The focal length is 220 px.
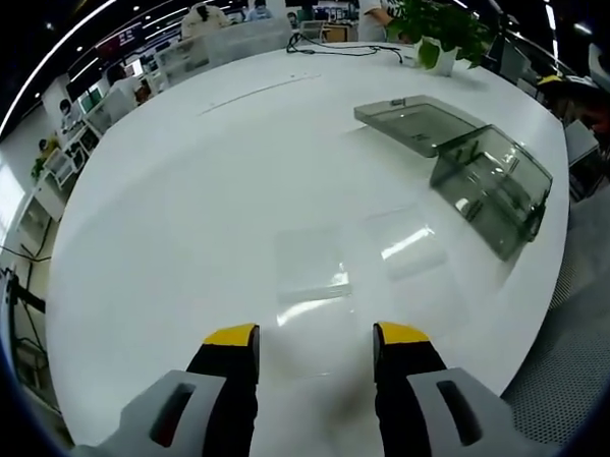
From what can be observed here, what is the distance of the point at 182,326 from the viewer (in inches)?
5.30

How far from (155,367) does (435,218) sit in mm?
272

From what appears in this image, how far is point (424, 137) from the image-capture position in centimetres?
19.1

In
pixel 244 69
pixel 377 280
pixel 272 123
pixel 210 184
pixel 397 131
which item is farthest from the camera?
pixel 244 69

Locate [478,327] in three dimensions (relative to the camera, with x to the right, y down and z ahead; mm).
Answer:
(129, 74, 109)

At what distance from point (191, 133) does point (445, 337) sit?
1.382 feet

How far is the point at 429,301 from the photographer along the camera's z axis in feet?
0.421

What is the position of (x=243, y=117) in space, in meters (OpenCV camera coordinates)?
(-0.101, -0.180, 0.307)

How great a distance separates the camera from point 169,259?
17.0cm

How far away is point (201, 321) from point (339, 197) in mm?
154

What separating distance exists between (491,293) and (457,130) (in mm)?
204

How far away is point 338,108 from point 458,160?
19.4 cm

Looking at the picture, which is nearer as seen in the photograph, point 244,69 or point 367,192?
point 367,192

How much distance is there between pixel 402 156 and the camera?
0.216m

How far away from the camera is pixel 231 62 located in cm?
72.7

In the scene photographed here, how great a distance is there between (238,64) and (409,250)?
0.907m

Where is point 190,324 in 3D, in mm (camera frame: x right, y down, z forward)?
(-88, 72, 136)

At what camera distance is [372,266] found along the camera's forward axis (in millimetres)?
150

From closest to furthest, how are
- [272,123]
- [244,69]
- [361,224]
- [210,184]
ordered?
[361,224]
[210,184]
[272,123]
[244,69]

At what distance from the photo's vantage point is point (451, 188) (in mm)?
182

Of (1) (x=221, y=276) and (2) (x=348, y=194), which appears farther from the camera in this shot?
(2) (x=348, y=194)

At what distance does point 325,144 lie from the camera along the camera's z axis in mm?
237

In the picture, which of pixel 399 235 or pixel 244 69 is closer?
pixel 399 235
